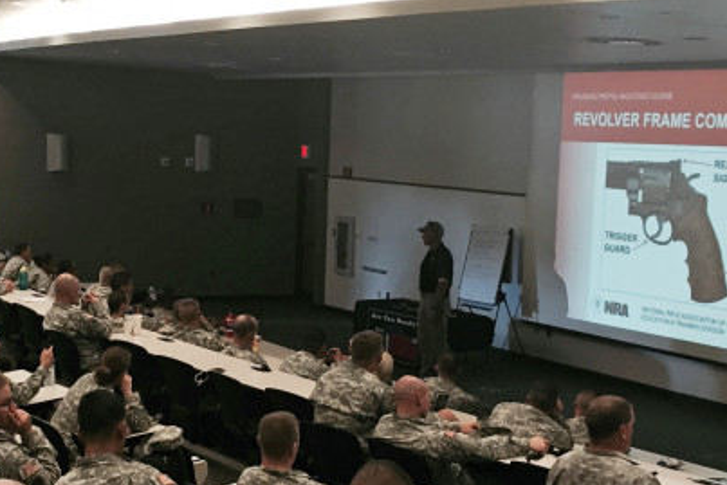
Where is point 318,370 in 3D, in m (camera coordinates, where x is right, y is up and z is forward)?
(-0.34, -0.96, 8.87)

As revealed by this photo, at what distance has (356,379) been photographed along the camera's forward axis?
742 cm

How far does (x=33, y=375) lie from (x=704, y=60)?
25.7 feet

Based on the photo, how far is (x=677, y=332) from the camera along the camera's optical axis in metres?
13.5

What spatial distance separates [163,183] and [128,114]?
1.37 m

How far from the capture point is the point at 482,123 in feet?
54.8

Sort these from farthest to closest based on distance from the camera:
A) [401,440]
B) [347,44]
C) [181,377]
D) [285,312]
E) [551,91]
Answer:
[285,312] → [551,91] → [347,44] → [181,377] → [401,440]

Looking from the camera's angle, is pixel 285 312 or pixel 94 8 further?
pixel 285 312

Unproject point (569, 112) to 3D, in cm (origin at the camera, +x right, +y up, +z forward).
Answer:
(239, 152, 1480)

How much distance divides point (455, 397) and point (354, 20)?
3487 mm

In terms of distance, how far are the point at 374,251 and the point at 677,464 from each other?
10653mm

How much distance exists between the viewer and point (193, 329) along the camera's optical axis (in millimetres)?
9797

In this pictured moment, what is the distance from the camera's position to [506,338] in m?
16.1

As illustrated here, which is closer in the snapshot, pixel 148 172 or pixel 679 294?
pixel 679 294

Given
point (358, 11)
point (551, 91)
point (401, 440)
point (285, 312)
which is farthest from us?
point (285, 312)

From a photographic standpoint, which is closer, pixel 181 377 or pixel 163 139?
pixel 181 377

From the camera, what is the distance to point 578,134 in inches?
580

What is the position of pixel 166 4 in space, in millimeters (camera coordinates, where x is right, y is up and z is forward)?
(-2204, 2664, 13195)

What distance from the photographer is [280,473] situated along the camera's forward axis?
5157mm

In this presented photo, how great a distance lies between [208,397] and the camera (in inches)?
332

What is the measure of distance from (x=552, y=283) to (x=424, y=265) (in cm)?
159

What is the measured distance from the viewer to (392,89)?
18.5m

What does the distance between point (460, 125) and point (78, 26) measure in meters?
5.47
